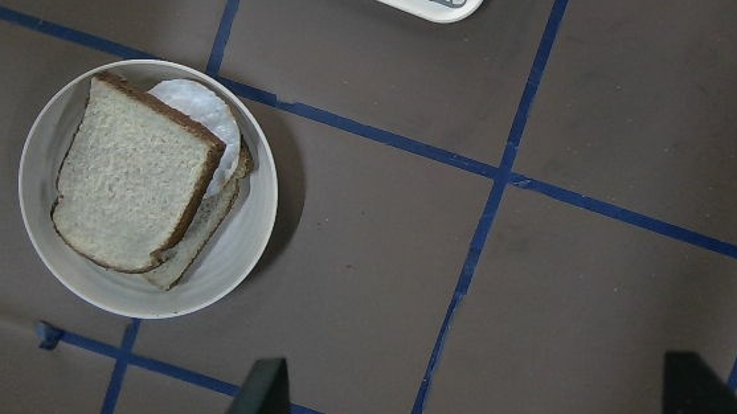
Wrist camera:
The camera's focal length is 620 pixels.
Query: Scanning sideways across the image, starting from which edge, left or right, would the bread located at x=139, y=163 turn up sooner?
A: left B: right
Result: A
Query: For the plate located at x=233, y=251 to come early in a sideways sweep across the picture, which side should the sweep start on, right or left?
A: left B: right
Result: A
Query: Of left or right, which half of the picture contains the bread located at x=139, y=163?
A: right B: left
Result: B
